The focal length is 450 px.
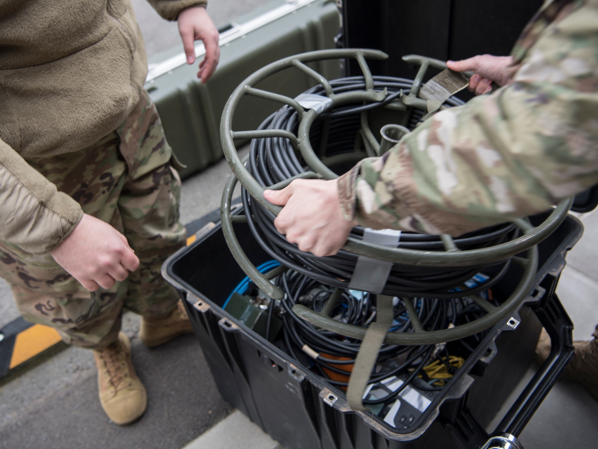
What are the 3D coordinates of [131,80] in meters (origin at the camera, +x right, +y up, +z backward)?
(-0.41, 0.35, -1.11)

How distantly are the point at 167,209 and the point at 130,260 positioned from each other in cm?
48

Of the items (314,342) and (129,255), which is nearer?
(129,255)

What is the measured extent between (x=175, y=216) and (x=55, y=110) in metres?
0.55

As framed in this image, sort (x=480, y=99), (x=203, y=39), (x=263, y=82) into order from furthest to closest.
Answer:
(x=263, y=82) → (x=203, y=39) → (x=480, y=99)

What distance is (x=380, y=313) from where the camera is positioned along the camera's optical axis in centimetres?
85

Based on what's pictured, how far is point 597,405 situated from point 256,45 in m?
1.91

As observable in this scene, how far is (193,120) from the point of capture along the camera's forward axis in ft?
6.84

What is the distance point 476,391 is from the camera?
1.02 m

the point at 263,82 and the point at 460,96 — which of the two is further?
the point at 263,82

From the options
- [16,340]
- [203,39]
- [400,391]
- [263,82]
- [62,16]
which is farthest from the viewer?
[263,82]

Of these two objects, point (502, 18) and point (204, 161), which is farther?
point (204, 161)

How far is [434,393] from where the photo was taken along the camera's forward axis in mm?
1130

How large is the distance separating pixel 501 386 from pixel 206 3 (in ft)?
4.53

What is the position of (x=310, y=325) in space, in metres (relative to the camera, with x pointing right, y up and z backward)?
(0.03, -0.27, -1.21)

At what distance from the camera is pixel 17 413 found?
1.51 m

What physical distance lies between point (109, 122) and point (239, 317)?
609 millimetres

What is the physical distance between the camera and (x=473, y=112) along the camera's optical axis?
490mm

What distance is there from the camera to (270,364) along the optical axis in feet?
3.25

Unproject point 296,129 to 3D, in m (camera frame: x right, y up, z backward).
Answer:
(-0.01, 0.22, -1.04)

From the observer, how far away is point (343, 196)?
59cm

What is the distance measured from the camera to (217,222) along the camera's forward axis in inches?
53.8

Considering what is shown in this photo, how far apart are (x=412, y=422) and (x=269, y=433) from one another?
1.57 ft
